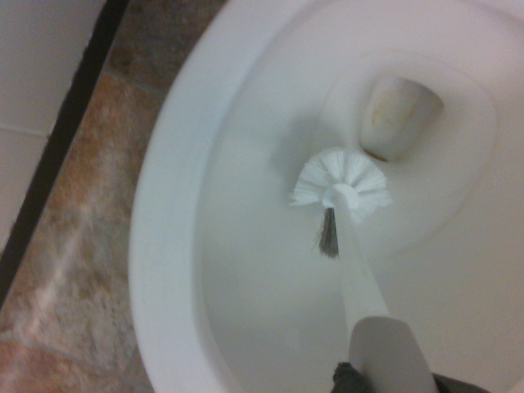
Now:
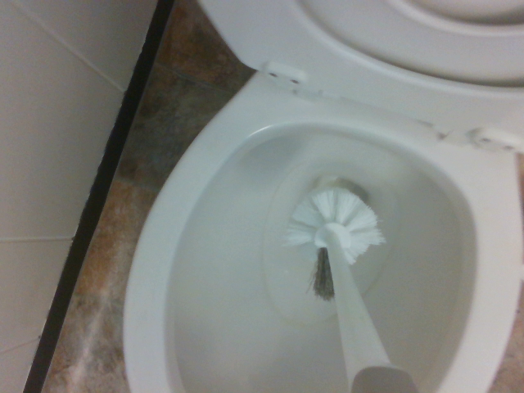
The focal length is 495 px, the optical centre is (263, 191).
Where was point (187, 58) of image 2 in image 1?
out of view
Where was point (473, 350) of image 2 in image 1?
out of view
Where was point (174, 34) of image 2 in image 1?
out of view
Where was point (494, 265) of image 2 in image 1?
out of view
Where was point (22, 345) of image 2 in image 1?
out of view
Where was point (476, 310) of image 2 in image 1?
out of view
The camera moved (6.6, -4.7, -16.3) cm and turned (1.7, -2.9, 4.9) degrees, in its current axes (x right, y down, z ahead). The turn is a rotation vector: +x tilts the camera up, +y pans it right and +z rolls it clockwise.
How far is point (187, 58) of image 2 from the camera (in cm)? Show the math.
Same point in image 1: out of view, so can't triangulate
Estimated depth: about 82.4 cm
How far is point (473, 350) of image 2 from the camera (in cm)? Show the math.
Same point in image 1: out of view, so can't triangulate
Estimated depth: about 44.4 cm
